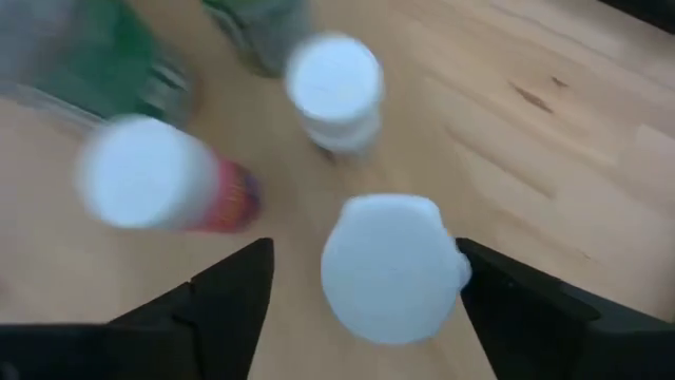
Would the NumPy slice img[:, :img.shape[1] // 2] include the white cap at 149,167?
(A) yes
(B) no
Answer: A
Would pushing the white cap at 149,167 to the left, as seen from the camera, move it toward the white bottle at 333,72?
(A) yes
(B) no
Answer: B
